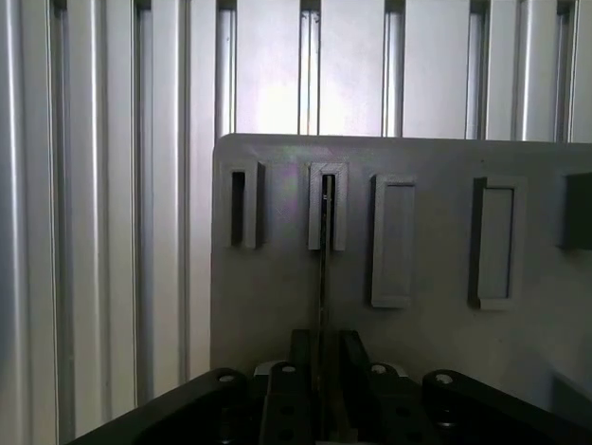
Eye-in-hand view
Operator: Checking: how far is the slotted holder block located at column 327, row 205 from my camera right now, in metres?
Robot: 0.152 m
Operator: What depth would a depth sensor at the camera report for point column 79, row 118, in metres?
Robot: 0.179 m
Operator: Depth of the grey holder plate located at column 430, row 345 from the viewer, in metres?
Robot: 0.171 m
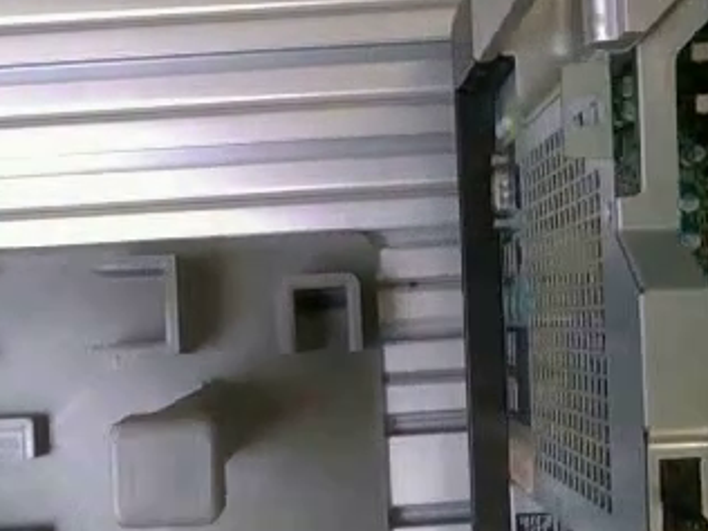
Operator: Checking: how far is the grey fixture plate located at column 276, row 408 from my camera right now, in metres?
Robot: 0.365 m
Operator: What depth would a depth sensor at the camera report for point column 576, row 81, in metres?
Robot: 0.229 m
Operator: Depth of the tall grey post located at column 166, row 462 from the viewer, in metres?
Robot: 0.226 m
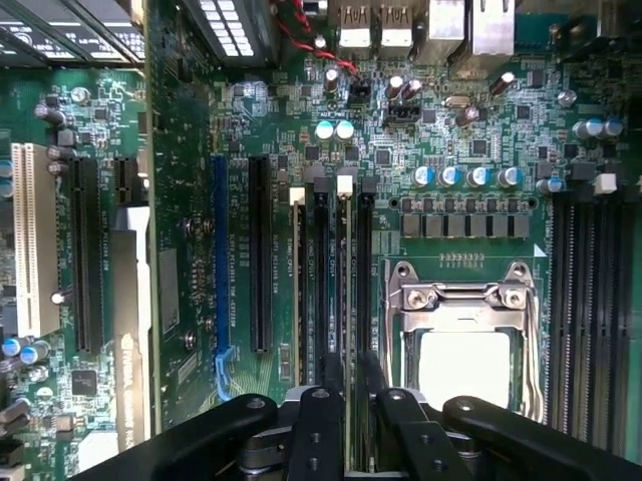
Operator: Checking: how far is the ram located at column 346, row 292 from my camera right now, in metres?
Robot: 0.184 m
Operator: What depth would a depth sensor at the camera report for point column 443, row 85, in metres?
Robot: 0.185 m
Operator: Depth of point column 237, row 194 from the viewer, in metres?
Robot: 0.186 m
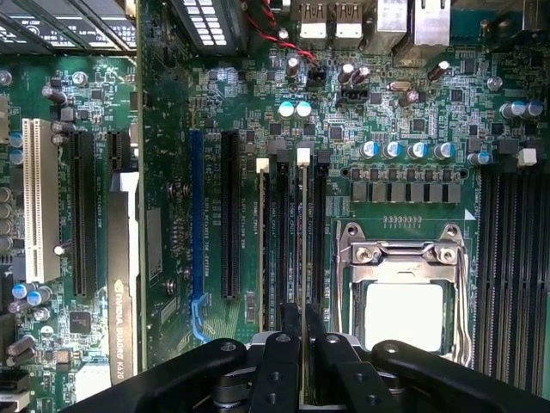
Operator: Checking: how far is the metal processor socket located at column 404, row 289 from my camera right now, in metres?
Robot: 0.185 m
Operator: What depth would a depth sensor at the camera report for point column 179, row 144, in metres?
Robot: 0.156 m
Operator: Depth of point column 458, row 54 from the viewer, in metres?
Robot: 0.185 m
